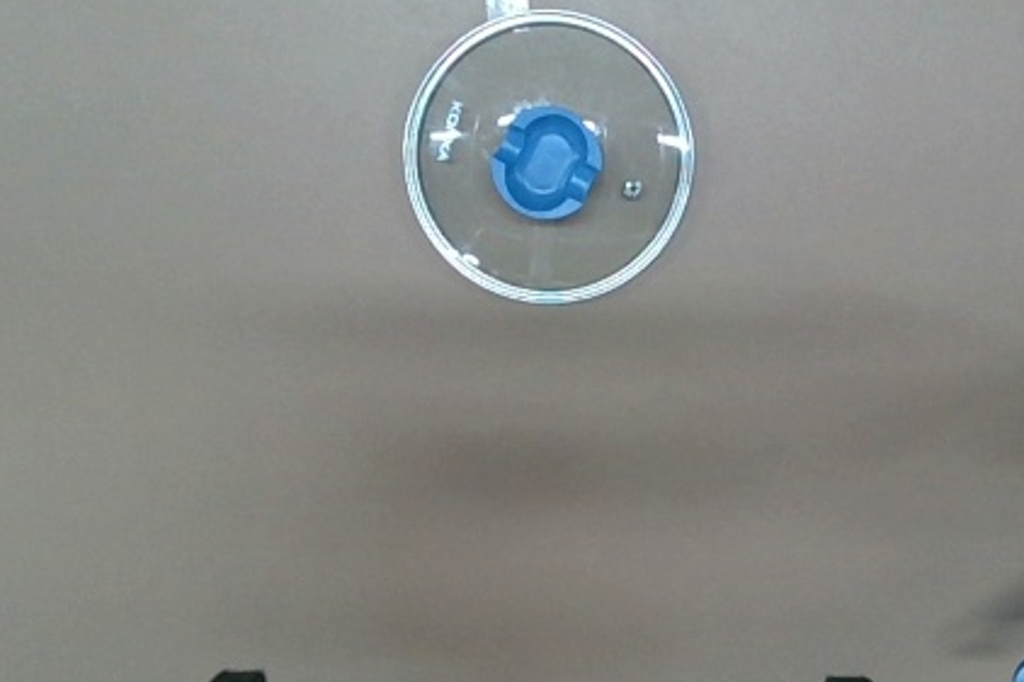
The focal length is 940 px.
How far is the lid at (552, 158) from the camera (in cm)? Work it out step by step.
True size ≈ 17.2 cm
Endpoints: (418, 91), (678, 221)
Size in the image = √((678 - 418)² + (221 - 91)²) = 291 px
Distance from the camera = focal length × true size / size in the image = 940 × 17.2 / 291 = 55.6 cm
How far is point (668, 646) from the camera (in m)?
0.640
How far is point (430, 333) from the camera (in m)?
0.586
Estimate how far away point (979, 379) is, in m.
0.600
